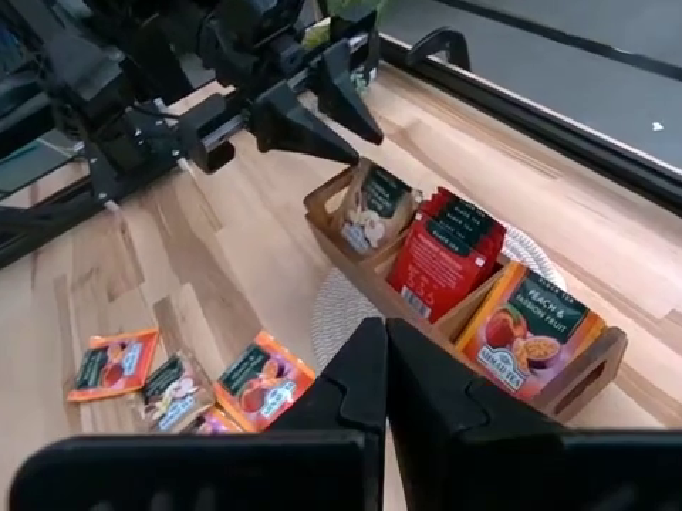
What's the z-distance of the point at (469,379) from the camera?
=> Approx. 7.2 cm.
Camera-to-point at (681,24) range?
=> Approx. 184.7 cm.
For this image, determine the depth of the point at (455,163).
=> Approx. 46.3 cm.
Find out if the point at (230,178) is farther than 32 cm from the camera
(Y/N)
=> Y.
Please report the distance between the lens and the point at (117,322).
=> Approx. 46.4 cm.
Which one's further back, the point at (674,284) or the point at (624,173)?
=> The point at (624,173).
